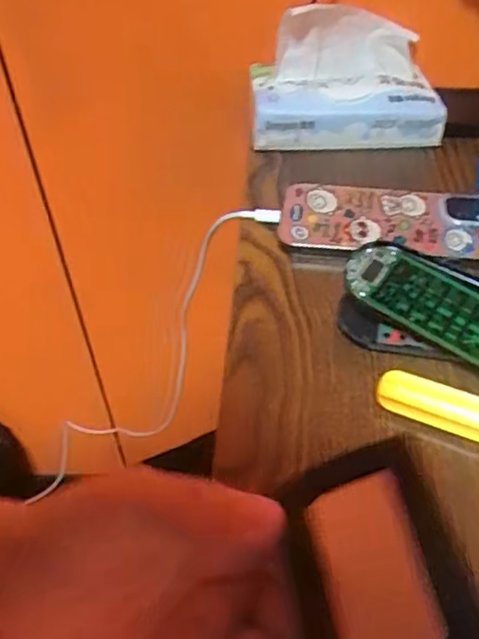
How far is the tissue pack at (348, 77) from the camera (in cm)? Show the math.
Opposite edges: (252, 109), (446, 109)
Actual size ≈ 14.8 cm
Size in pixels = 446 − 252 = 194 px
Focal length ≈ 620 px
Depth = focal length × actual size ÷ size in pixels = 620 × 14.8 ÷ 194 = 47.3 cm
